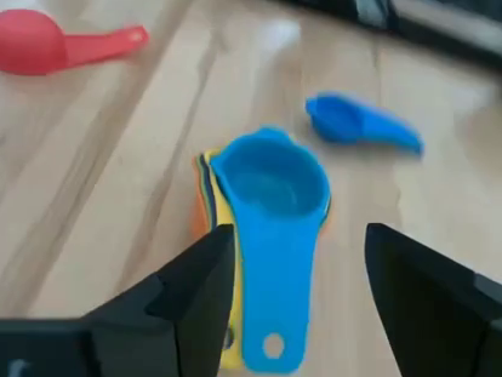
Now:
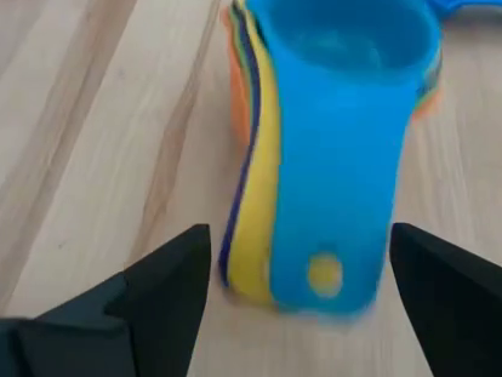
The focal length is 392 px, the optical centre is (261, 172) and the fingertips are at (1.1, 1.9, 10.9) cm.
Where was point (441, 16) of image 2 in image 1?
[345, 142]
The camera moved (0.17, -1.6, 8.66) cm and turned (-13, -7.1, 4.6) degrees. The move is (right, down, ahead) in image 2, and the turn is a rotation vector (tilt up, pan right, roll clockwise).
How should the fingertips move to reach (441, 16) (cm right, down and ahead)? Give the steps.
Match in image 1: (345, 142)
Lens distortion: small
Without the rotation = (345, 142) rotated by (13, 7.1, -4.6) degrees = (396, 37)
Shift in x = 396 - 441 = -45 px
Pixels from centre = 396 - 261 = 135 px
Depth = (focal length * move right - pixels from centre * move ahead) / shift = (392 * 0.17 - 135 * 8.66) / (-45) = (66.64 - 1169.1) / (-45) = -1102.46 / (-45) = 24.5 cm
Right of the camera = (x - centre x) * depth / focal length = (441 - 261) * 24.5 / 392 = 11.2 cm
Down from the camera = (y - centre y) * depth / focal length = (16 - 172) * 24.5 / 392 = -9.8 cm
From the fingertips = (right, down, depth) - fingertips = (11.2, -9.8, 24.5) - (1.1, 1.9, 10.9) = (10.1, -11.7, 13.6) cm
If I closed now, would that point be between the fingertips? no
